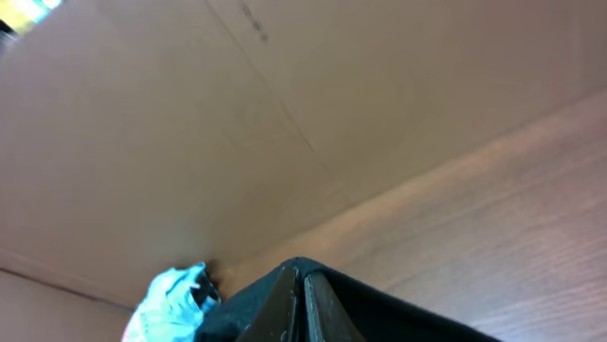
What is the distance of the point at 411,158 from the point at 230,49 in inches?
19.67

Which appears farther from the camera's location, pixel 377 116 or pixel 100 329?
pixel 100 329

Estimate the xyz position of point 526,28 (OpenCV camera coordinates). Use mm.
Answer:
(446, -279, 600)

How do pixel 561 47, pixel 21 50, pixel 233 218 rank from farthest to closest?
pixel 233 218
pixel 561 47
pixel 21 50

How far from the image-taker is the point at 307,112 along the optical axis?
67.4 centimetres

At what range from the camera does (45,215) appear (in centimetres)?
76.1

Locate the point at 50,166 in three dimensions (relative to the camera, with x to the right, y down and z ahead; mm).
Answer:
(-558, -7, 679)

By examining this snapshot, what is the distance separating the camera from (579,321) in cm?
46.2

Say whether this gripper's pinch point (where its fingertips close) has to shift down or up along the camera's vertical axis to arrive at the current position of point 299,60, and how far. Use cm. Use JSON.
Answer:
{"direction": "up", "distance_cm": 24.8}

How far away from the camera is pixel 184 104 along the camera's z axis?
0.628 meters

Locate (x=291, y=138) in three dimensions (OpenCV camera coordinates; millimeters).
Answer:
(-21, -72, 710)

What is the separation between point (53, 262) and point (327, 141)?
2.796 feet

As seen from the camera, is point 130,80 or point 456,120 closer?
point 130,80

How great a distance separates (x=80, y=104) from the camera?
0.602 meters

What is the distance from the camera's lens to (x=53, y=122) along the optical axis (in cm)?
61.7

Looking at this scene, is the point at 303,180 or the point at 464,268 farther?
the point at 303,180

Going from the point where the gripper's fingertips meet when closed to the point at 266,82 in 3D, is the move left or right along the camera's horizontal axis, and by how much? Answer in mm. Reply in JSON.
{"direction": "left", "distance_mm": 68}

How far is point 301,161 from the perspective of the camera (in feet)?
2.474

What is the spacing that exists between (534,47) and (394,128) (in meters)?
0.319

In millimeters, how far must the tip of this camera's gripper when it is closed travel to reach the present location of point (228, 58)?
563

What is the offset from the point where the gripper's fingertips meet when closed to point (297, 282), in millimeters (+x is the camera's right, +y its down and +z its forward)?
(-1, -5, -14)

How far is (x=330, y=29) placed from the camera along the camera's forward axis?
0.570 meters

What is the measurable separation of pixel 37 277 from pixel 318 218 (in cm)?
85.1

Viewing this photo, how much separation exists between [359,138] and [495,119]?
329 mm

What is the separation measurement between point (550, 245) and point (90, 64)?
898 millimetres

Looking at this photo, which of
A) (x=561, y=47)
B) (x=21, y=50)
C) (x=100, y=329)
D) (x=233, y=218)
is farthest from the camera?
(x=100, y=329)

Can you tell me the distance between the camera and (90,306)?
1.004 meters
